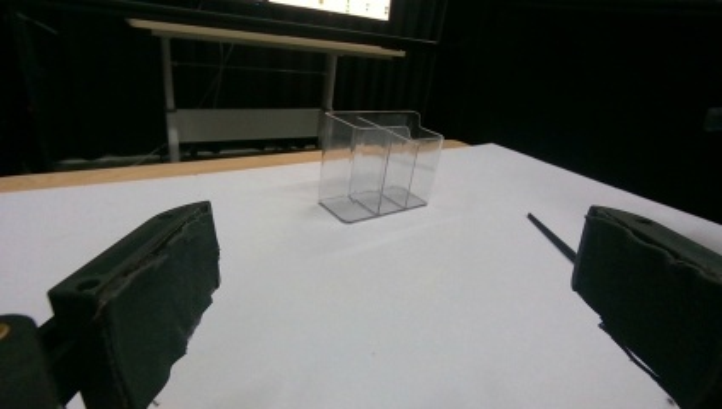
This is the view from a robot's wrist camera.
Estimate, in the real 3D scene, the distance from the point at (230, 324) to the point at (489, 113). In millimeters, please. 1444 mm
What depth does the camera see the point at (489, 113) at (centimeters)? 147.5 cm
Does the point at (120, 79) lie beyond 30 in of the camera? Yep
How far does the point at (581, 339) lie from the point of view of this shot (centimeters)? 27.2 cm
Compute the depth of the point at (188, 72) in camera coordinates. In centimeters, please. 174.2 cm
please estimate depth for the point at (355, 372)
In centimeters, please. 21.8 cm
